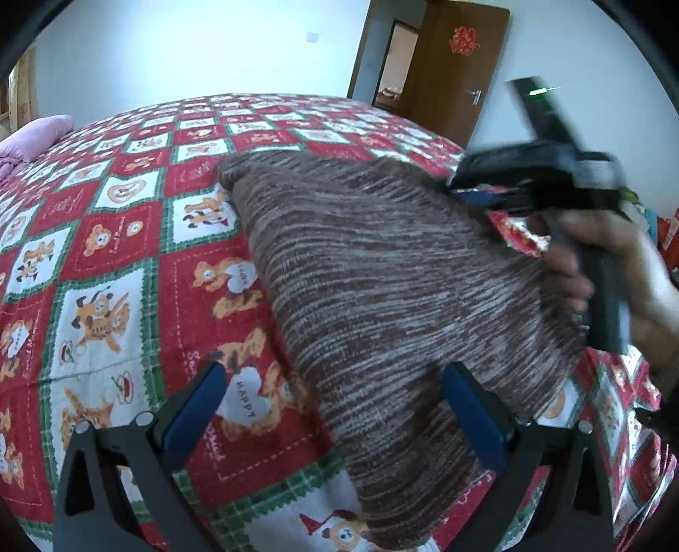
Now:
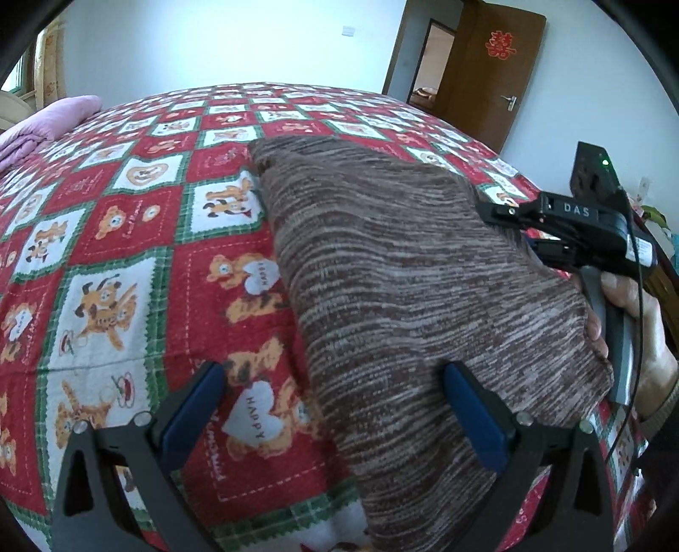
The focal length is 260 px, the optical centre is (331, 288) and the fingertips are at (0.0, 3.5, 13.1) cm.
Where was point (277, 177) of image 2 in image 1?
[243, 188]
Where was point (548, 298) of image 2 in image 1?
[510, 274]
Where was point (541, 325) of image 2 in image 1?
[505, 299]
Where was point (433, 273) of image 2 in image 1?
[396, 255]
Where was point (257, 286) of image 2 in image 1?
[239, 285]
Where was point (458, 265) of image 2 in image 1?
[418, 251]
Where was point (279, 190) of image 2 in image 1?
[246, 200]
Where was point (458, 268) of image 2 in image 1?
[418, 253]
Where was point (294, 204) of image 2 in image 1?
[260, 210]
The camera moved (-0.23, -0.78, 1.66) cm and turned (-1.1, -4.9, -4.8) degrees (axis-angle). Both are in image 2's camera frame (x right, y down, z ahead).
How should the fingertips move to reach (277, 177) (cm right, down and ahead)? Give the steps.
Match in image 1: (243, 188)
Lens distortion: small
With the camera's turn undone = (243, 188) rotated by (1.1, 4.9, 4.8) degrees = (275, 179)
Parallax in x = 275 - 277 = -2 px, too small to triangulate
Depth: about 15.3 cm
Right of the camera: about -3.5 cm
Down from the camera: about -7.1 cm
From the fingertips = (right, down, depth) - fingertips = (-3.5, -7.1, 15.3) - (0.0, 3.5, 13.1) = (-3.5, -10.6, 2.2) cm
Is that point where the fingertips would close? no
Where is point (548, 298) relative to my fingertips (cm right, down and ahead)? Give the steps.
Match in image 1: (510, 274)
Lens distortion: too large to triangulate
Depth: about 14.9 cm
Right of the camera: about 16.7 cm
Down from the camera: about 0.7 cm
From the fingertips = (right, down, depth) - fingertips = (16.7, 0.7, 14.9) - (0.0, 3.5, 13.1) = (16.7, -2.8, 1.8) cm
Is that point where the fingertips would close? no
